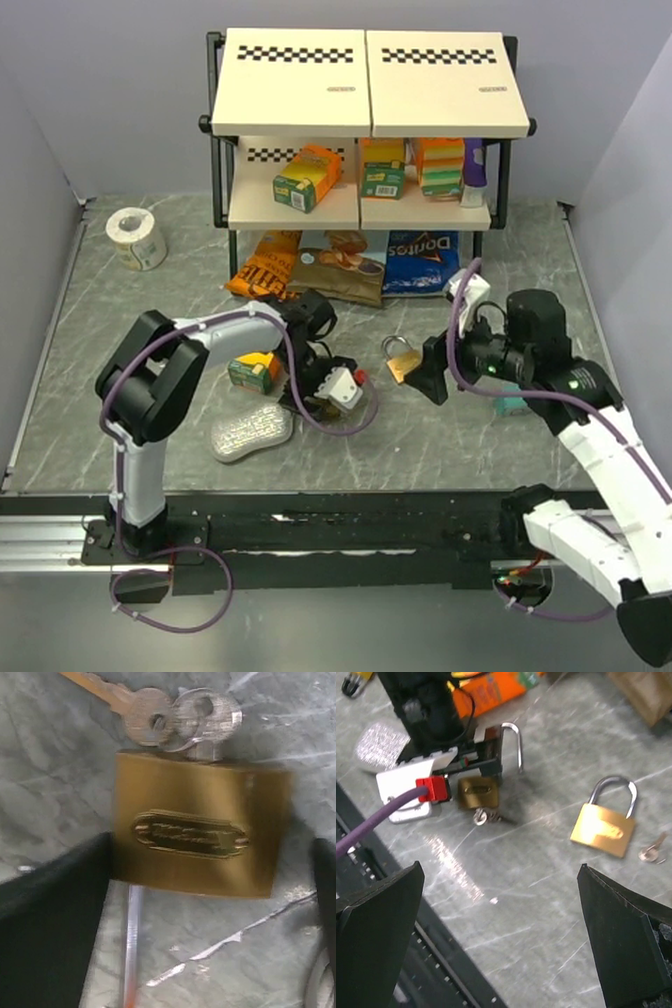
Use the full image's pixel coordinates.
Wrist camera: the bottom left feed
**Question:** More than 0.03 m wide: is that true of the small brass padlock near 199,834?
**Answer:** Yes

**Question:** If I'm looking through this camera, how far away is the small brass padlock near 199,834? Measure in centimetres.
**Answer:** About 13.6 cm.

